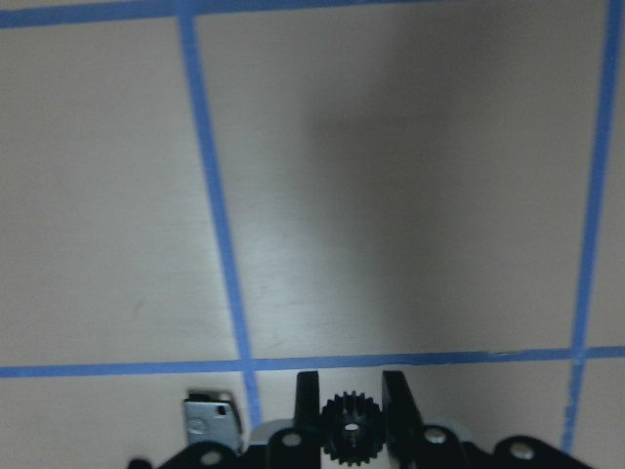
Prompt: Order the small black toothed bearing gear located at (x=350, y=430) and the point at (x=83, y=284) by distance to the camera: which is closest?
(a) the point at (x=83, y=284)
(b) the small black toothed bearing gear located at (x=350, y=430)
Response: b

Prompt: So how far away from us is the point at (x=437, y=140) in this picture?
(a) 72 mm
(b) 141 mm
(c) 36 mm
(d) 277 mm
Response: d

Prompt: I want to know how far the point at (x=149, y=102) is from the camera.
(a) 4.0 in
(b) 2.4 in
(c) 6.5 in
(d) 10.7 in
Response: d

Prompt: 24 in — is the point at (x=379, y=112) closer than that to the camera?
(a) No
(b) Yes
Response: b

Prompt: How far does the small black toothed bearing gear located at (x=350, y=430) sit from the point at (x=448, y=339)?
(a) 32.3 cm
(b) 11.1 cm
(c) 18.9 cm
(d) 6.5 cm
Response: c

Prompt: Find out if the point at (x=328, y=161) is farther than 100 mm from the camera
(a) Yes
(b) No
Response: a

